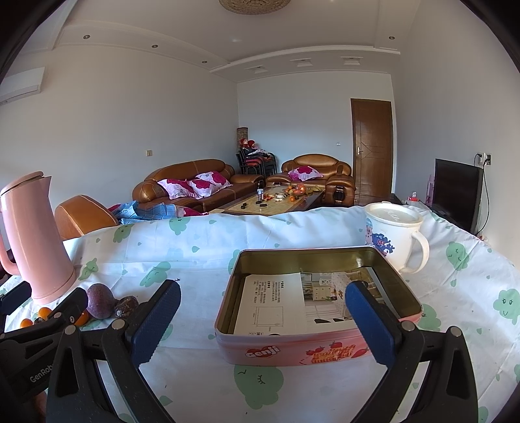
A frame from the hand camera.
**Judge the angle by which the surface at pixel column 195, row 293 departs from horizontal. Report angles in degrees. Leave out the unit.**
0

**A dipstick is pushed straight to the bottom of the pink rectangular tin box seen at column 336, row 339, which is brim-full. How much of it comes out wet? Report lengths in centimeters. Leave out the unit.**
5

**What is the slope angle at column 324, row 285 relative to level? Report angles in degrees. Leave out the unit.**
2

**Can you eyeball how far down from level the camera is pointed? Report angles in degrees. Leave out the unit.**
18

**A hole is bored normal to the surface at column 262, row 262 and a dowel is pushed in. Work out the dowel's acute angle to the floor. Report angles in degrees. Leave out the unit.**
7

